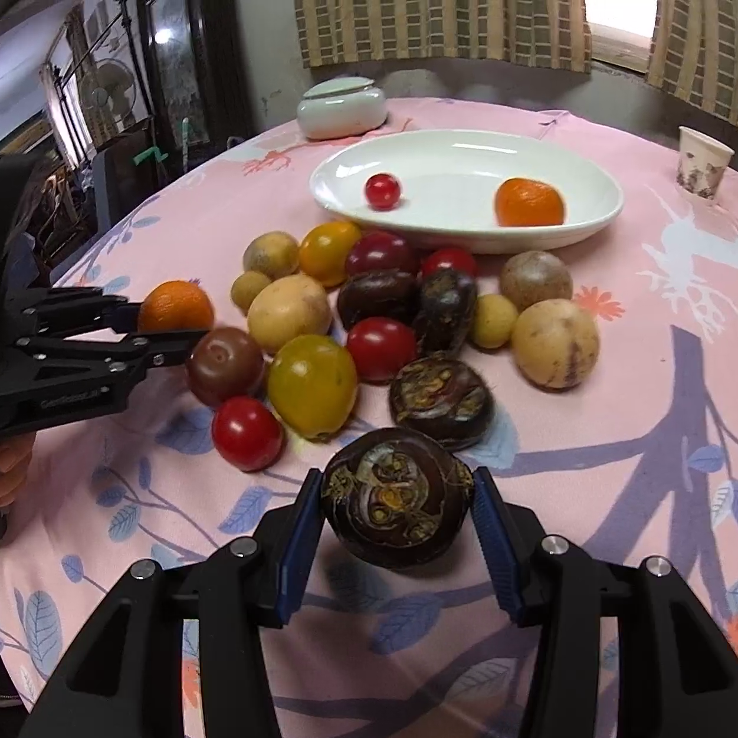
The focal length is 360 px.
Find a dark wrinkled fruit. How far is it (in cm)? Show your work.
Position in the image: (394, 496)
Endpoints: (332, 457), (454, 538)
Size in pixels = sqrt((454 - 332)**2 + (538 - 457)**2) = 146 px
Real size ~ 4.4 cm
Distance from the camera = focal length * real size / size in pixels = 360 * 4.4 / 146 = 10.8 cm
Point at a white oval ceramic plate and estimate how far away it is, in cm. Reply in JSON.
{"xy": [450, 174], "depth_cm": 29.8}
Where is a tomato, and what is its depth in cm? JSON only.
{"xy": [246, 432], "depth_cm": 13.5}
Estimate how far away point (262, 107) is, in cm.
113.1
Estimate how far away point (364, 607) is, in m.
0.110
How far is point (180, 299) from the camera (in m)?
0.160
